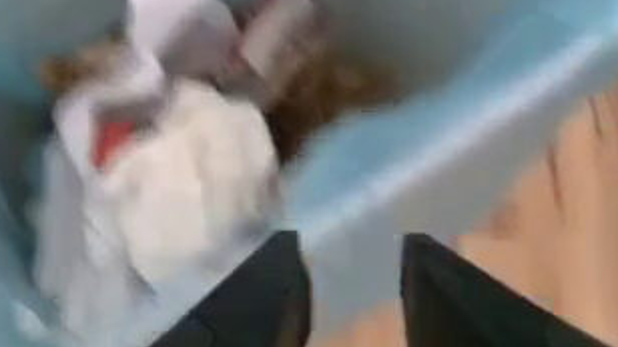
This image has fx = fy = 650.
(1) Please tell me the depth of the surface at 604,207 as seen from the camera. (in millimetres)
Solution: About 454 millimetres from the camera.
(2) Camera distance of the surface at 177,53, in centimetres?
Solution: Roughly 26 centimetres from the viewpoint.
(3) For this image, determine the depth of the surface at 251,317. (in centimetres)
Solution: Roughly 7 centimetres from the viewpoint.
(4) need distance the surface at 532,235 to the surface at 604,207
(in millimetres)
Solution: I get 59 millimetres.
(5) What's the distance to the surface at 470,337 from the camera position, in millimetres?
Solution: That's 75 millimetres.
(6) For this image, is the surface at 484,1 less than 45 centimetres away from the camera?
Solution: yes
